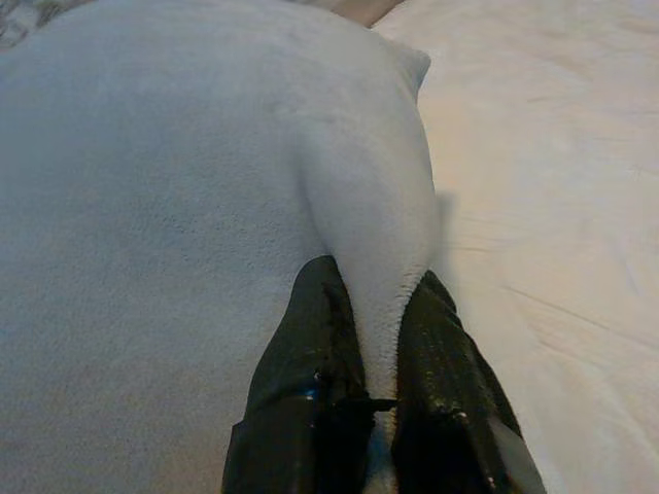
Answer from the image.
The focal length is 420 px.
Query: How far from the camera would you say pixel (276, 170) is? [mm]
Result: 113mm.
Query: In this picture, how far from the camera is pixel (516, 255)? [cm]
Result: 33.3cm.
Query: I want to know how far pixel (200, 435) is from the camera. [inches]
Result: 3.3in.
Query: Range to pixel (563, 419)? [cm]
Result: 24.2cm.
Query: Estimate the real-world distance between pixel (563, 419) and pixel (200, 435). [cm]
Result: 23.6cm.
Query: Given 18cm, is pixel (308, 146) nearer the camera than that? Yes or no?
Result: Yes.
